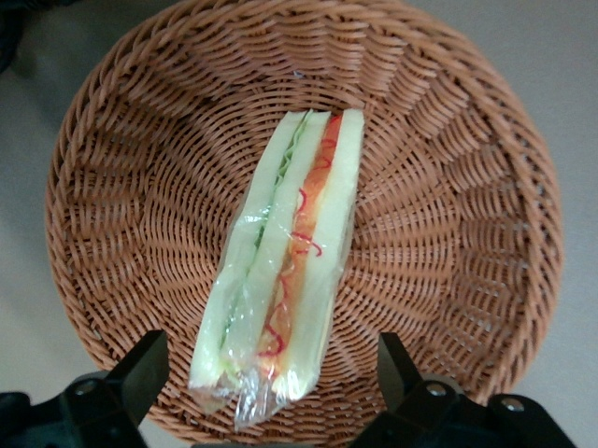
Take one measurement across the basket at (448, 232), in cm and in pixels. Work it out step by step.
Physical size: about 28.7 cm
Edge pixels: (46, 224), (561, 224)
Size in pixels = 561 - 46 = 515 px
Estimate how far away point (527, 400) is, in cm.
10.0
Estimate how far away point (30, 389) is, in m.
0.331
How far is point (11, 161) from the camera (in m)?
0.277
